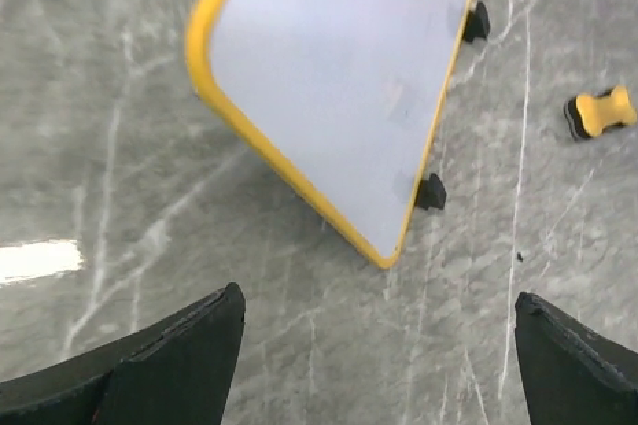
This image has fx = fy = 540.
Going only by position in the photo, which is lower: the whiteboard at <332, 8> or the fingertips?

In the photo, the fingertips appear lower than the whiteboard at <332, 8>.

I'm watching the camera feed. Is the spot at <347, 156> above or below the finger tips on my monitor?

The spot at <347, 156> appears above the finger tips in the picture.

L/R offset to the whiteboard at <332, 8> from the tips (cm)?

To be in line with the whiteboard at <332, 8>, the fingertips should slide 2.6 cm left.

